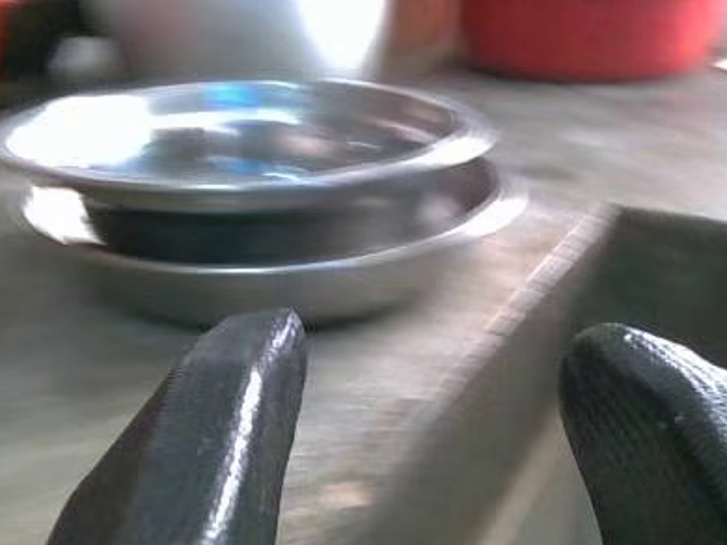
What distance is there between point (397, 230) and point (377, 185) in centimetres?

Around 2.2cm

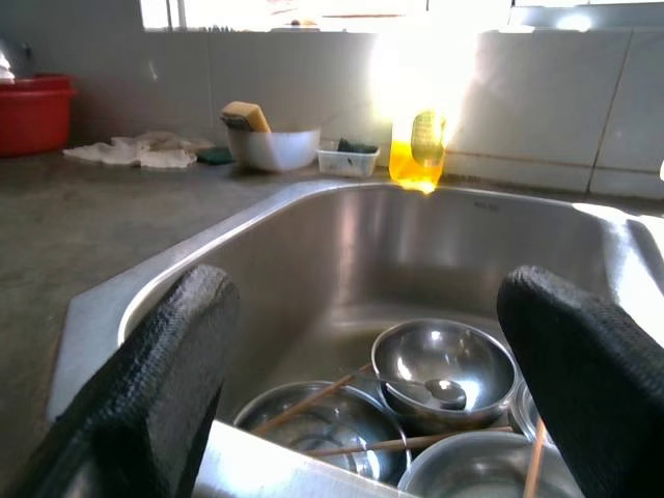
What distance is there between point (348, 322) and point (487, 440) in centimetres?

Around 22.7cm

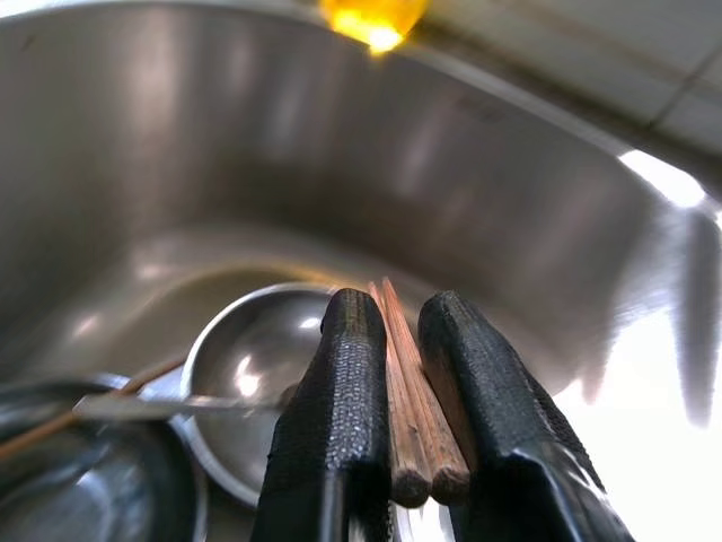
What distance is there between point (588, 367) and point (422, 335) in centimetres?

Around 31.6cm

